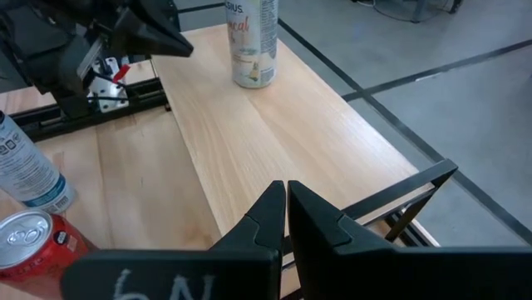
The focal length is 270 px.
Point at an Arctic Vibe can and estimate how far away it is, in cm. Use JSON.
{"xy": [252, 13], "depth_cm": 26.7}
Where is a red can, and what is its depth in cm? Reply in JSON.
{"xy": [43, 242], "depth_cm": 23.4}
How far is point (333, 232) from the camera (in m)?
0.07
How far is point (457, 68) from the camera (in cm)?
218.6
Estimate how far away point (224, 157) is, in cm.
26.9
